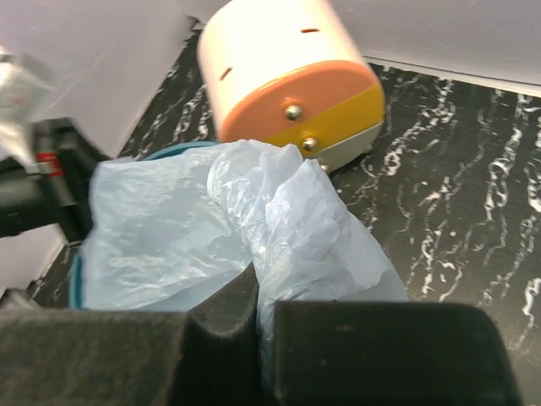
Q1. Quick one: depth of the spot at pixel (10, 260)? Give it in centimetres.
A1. 78.9 cm

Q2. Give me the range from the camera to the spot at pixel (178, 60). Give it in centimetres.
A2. 86.9 cm

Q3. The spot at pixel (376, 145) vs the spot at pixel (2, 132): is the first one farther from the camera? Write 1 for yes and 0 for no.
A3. 1

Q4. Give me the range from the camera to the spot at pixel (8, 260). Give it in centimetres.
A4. 78.4 cm

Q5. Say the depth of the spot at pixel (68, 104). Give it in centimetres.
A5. 77.0 cm

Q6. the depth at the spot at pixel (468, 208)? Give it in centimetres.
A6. 52.6 cm

